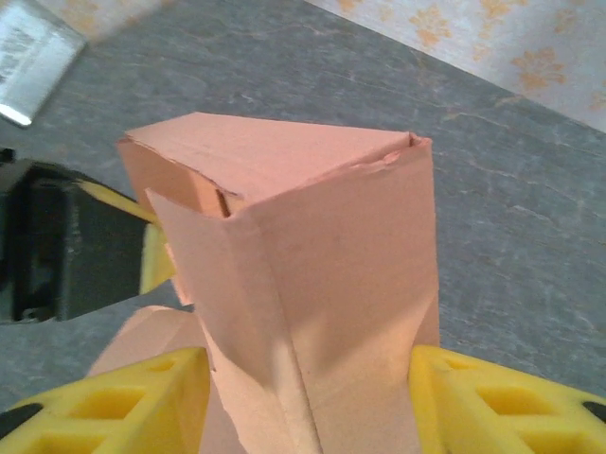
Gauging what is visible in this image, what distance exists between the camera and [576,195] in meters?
0.371

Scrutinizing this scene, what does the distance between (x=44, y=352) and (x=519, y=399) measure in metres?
0.389

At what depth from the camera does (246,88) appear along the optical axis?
496mm

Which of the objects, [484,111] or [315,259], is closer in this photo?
[315,259]

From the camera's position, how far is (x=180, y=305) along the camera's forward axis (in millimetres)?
344

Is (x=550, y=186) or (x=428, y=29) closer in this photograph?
(x=550, y=186)

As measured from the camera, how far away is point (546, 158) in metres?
0.397

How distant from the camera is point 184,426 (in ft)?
0.252

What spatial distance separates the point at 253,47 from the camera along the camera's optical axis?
1.778 feet

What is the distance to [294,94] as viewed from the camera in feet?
1.579

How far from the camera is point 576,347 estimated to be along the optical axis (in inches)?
11.73

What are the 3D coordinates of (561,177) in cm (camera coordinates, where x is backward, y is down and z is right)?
(-38.4, -4.9, 26.6)

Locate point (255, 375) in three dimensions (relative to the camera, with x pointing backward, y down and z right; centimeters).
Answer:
(-8.5, 3.5, -1.2)

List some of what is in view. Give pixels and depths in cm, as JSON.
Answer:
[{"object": "paper box", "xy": [331, 284], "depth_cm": 7.4}]

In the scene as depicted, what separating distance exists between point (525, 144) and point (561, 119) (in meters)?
0.063

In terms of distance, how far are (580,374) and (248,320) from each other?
328 millimetres

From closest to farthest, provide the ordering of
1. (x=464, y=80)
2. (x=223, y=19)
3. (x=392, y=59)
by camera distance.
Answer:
(x=464, y=80), (x=392, y=59), (x=223, y=19)
